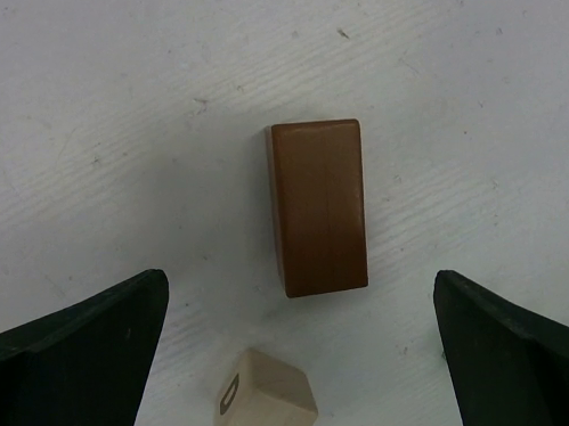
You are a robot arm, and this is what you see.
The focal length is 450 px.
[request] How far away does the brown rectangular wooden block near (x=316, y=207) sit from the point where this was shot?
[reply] 15.5 cm
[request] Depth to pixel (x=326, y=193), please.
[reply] 15.4 cm
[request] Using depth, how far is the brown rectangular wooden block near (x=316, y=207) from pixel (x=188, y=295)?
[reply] 6.8 cm
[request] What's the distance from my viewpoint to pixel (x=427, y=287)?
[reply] 19.7 cm
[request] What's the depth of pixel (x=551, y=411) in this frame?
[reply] 7.2 cm
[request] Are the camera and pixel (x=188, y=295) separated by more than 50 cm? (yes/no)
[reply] no
